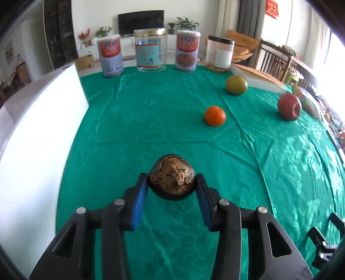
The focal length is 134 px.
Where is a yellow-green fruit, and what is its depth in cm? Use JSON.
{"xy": [236, 84], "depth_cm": 24.8}
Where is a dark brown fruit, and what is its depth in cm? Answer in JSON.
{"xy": [171, 179], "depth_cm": 10.4}
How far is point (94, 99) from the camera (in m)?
0.245
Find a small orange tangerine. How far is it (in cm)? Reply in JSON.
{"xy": [215, 115], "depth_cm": 18.7}
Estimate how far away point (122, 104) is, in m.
0.232
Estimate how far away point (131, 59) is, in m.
1.948
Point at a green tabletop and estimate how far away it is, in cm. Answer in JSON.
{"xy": [151, 120], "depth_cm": 20.5}
